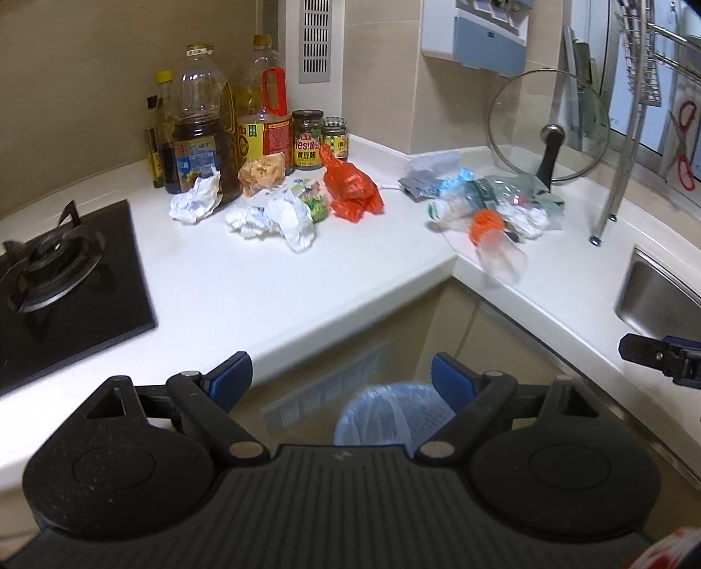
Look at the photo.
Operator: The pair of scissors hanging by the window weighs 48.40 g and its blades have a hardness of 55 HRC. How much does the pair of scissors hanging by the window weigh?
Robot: The scissors weigh 48.40 g.
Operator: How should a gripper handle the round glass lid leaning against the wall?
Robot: Grip it gently but firmly by its black knob and move it slowly so the glass doesn't knock against anything.
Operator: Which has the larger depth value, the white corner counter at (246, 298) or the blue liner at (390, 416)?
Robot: the blue liner
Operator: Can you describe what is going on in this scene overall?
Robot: This is a kitchen corner with a black gas stove on one side and a metal sink on the other. Crumpled paper, plastic bags and other litter are scattered on the counter near some bottles and jars. A lined bin stands below, and a dark gripper is in the foreground.
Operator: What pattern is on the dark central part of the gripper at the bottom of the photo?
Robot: Straight parallel ridges
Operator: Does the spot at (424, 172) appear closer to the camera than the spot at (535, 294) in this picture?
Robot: no
